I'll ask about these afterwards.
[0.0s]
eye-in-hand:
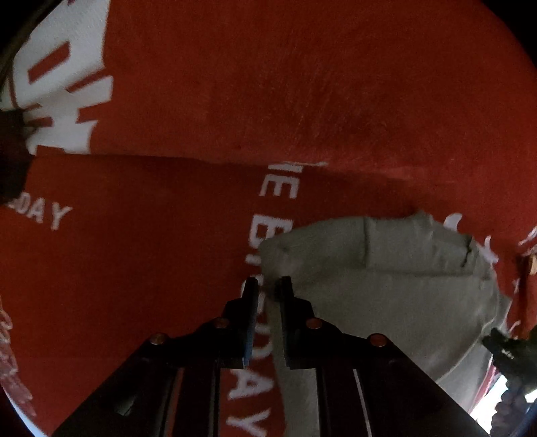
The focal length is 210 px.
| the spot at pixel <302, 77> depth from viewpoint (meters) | 0.095 |
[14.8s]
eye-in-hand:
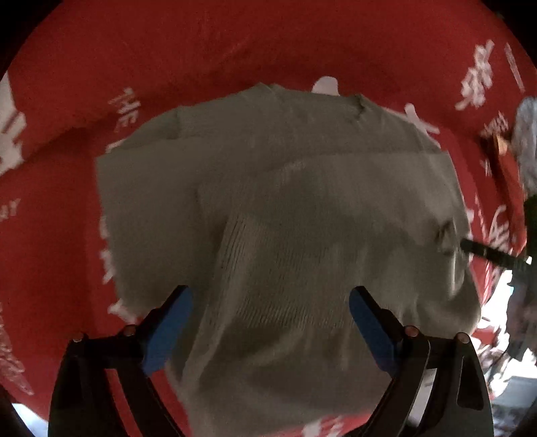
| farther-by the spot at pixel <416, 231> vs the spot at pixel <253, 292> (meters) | 0.050 |
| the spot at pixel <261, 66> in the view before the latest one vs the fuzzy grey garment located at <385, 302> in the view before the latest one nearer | spot at pixel <261, 66> in the view before the latest one |
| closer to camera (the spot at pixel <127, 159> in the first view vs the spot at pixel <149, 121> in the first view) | spot at pixel <149, 121> in the first view |
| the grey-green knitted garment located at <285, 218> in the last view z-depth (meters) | 0.170 |
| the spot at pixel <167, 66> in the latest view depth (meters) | 0.136 |
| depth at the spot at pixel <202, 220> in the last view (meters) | 0.154 |
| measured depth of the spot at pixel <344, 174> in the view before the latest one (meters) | 0.194 |
